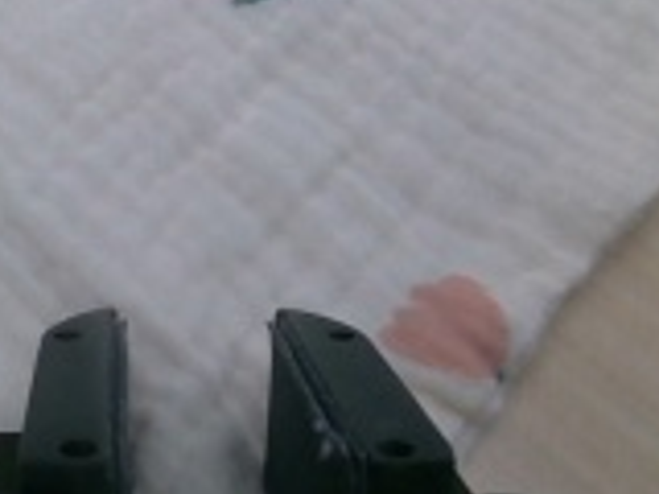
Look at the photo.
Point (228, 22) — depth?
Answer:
159 mm or so.
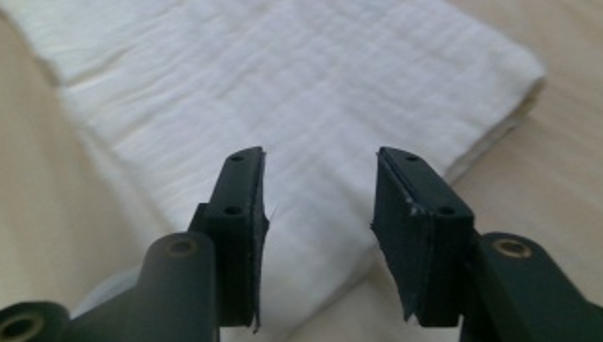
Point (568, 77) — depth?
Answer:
151 mm or so.
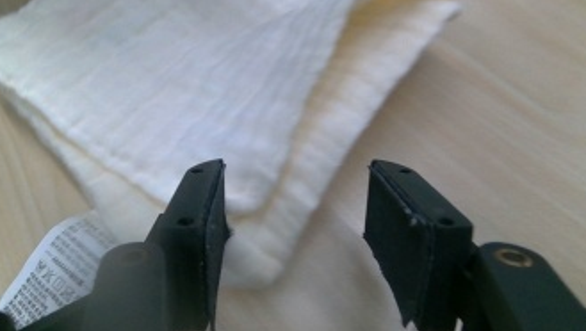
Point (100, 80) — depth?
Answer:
162 mm or so.
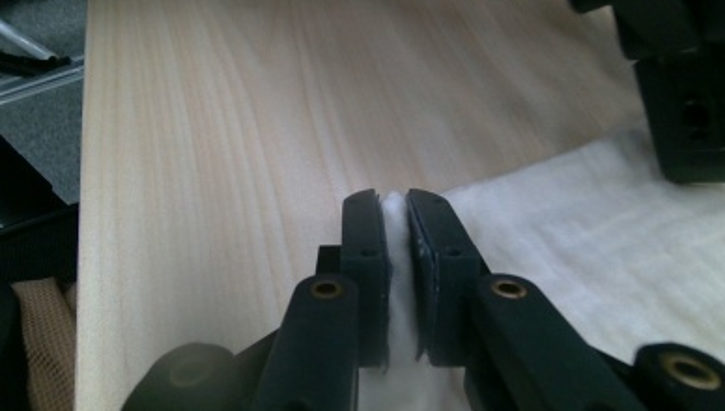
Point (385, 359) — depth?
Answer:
79 mm or so.
